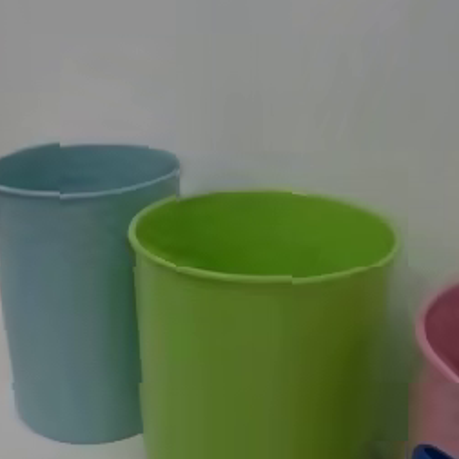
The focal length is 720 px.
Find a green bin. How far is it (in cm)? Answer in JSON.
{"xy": [260, 345], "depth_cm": 38.4}
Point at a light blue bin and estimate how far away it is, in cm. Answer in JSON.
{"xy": [66, 285], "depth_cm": 54.8}
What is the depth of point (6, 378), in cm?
70.6
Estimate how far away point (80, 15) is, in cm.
77.2
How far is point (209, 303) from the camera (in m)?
0.38
